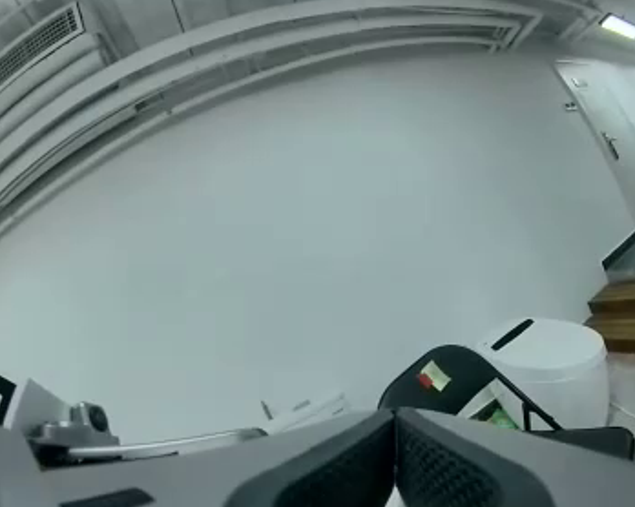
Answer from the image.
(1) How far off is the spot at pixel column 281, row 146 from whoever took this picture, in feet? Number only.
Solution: 5.6
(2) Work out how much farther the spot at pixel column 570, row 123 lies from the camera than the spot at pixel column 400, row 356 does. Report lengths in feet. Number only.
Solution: 1.4
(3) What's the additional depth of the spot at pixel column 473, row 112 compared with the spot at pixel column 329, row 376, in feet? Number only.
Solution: 1.3
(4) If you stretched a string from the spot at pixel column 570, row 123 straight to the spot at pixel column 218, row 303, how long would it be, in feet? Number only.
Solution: 10.8
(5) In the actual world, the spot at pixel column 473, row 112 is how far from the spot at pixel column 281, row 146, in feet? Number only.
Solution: 4.8
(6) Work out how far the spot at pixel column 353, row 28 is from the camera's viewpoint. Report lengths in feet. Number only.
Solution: 5.1
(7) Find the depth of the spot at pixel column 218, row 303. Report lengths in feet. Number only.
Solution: 4.9
